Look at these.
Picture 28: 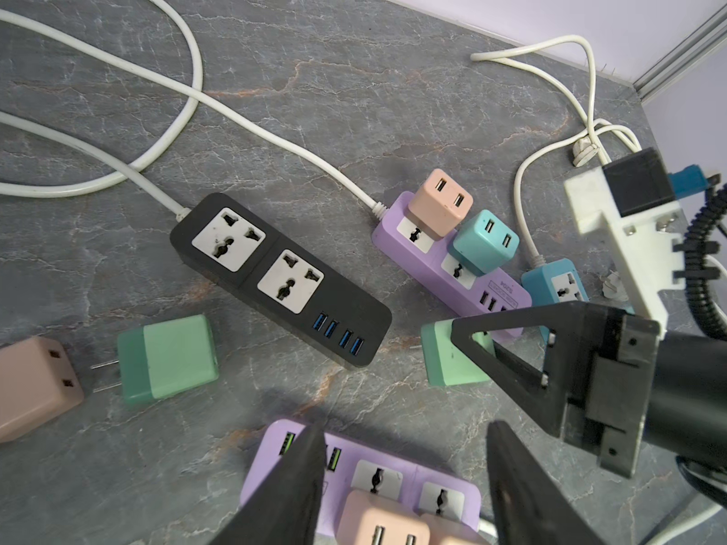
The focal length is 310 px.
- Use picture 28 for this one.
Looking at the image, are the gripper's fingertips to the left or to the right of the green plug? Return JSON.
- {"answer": "right"}
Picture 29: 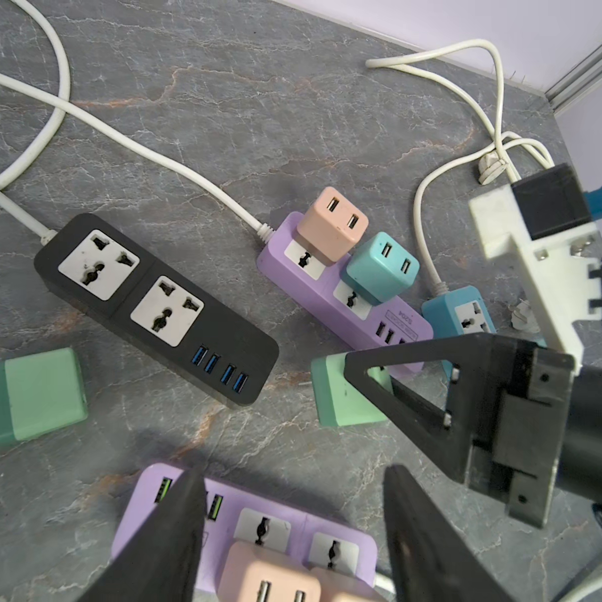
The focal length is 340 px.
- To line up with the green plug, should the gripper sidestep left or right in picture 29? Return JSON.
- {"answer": "left"}
